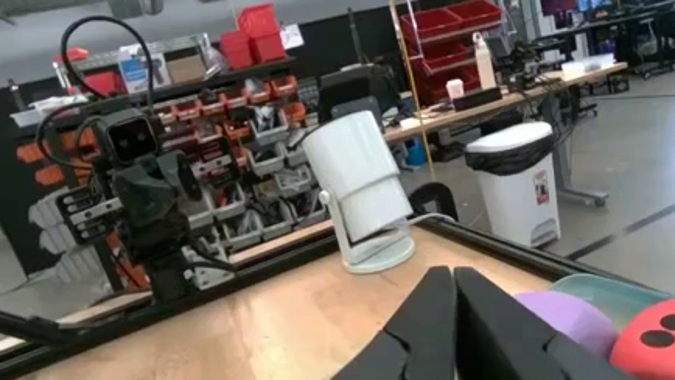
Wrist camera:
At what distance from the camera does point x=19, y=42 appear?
roughly 4.67 m
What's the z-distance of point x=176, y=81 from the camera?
roughly 2.27 m
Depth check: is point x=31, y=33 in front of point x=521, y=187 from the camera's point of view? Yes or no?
no
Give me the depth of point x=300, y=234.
roughly 0.88 m
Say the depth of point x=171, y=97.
roughly 2.24 m
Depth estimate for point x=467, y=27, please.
roughly 3.87 m
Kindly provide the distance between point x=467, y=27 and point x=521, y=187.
roughly 2.07 m
